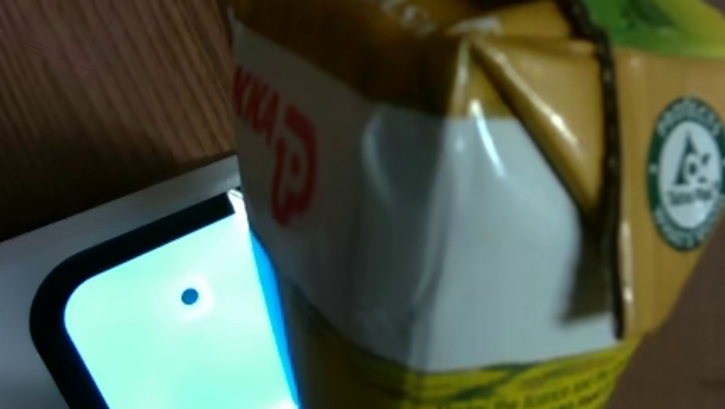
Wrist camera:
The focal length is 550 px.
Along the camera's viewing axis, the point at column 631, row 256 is 0.05 metres out.
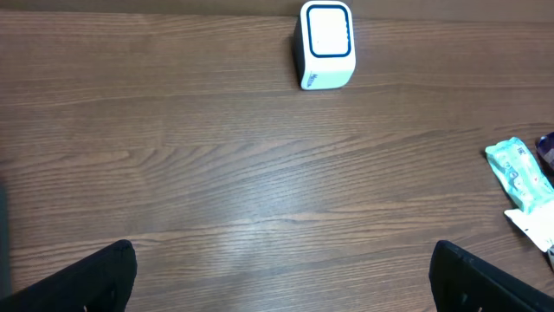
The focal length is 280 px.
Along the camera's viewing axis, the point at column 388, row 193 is 0.47 metres out.
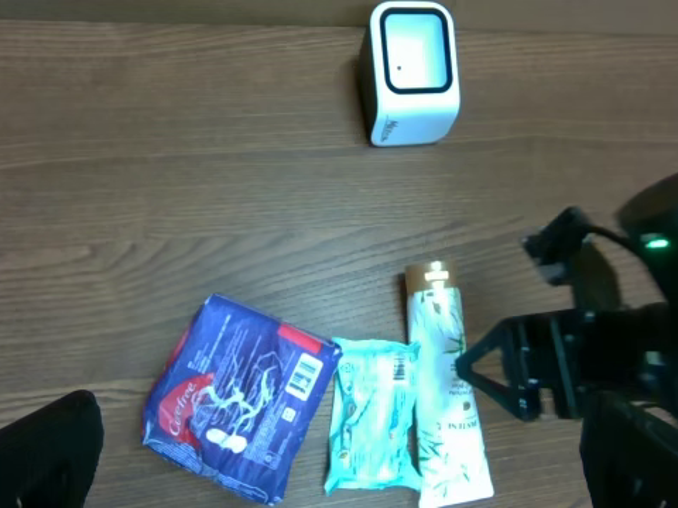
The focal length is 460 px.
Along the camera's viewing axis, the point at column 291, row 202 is 0.46 metres out.
